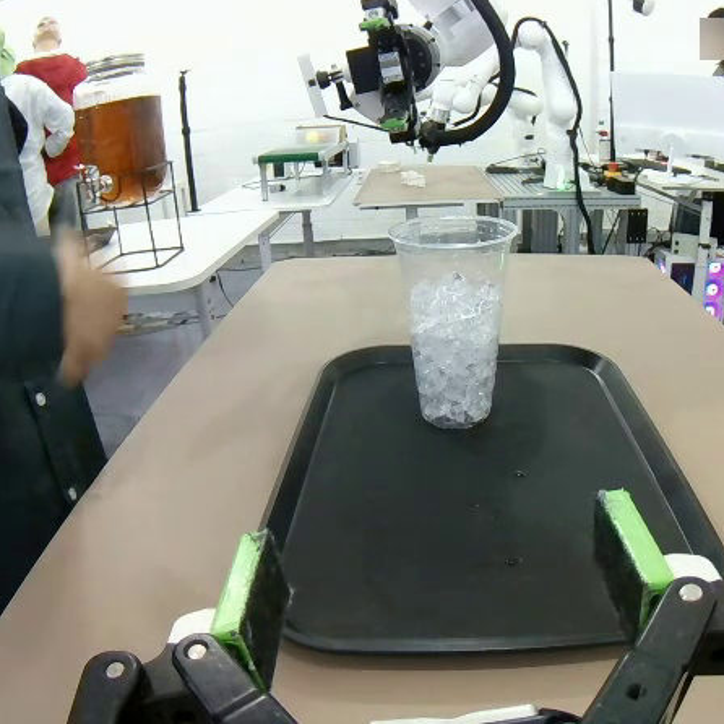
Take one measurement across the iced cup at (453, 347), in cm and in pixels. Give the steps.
Real span ≈ 16.1 cm
Edge pixels: (453, 216), (453, 427)
Apparent span = 427 − 216 = 211 px
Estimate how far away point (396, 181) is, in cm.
251.5
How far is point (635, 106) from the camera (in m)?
2.237
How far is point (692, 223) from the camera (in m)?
2.513
